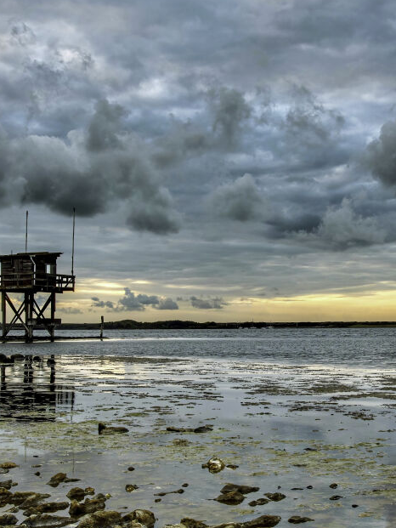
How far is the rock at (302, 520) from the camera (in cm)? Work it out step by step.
Edges: (287, 520), (313, 520)
Actual size: about 36.8 cm
Size in pixels = 313 - 287 = 26 px
Focal length: about 590 px
Depth = focal length * actual size / size in pixels = 590 * 36.8 / 26 = 835.1 cm
